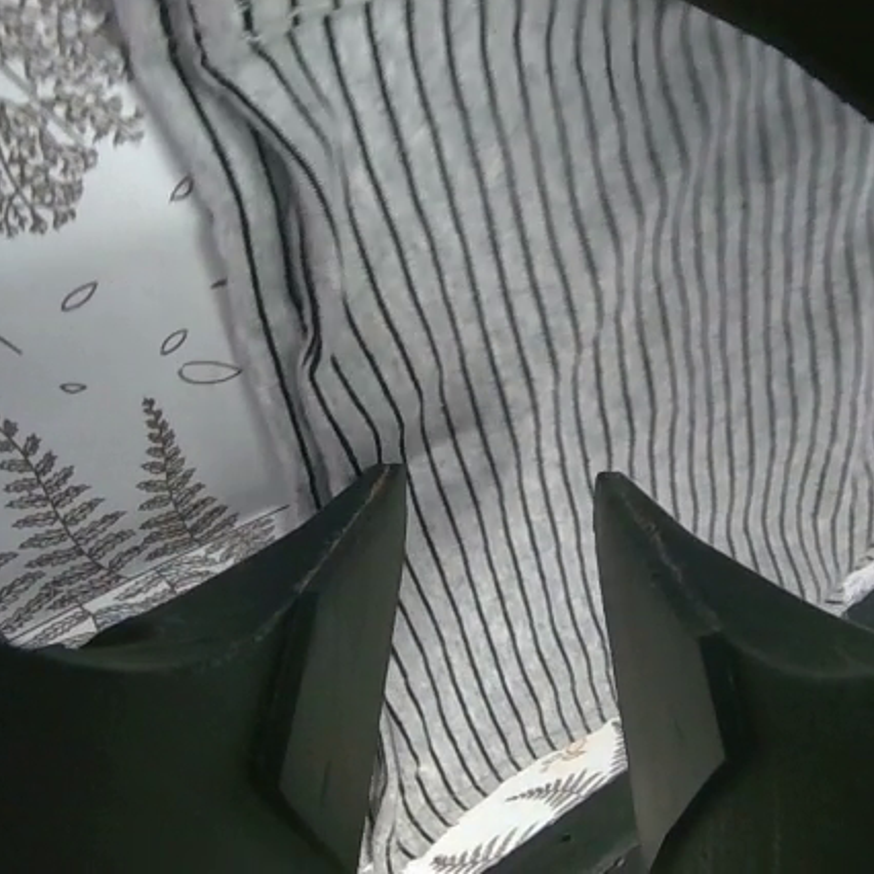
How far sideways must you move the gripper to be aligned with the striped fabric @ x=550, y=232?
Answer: Right by 10 millimeters.
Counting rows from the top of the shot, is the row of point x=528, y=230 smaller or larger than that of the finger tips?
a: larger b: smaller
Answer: b: smaller
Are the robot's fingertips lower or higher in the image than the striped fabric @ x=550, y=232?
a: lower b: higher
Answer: a: lower
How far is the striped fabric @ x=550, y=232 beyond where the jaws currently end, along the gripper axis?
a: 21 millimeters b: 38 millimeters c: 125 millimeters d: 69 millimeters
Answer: b: 38 millimeters
